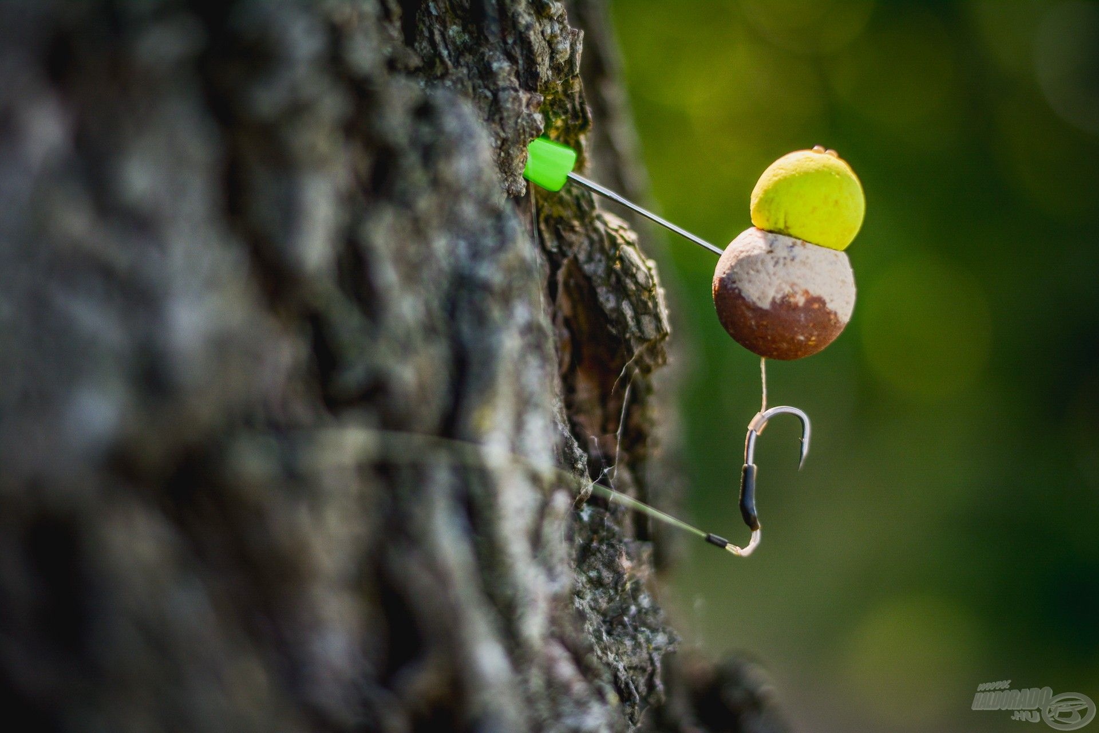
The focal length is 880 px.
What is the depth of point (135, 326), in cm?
7.1
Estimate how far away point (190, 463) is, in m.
0.073
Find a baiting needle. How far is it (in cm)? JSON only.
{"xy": [561, 170], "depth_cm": 10.8}
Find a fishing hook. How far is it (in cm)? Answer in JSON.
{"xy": [752, 475], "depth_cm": 12.1}
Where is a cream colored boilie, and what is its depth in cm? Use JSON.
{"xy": [783, 294], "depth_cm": 10.9}
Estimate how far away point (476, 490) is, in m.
0.085
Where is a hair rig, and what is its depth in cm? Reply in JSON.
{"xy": [761, 279], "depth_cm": 11.0}
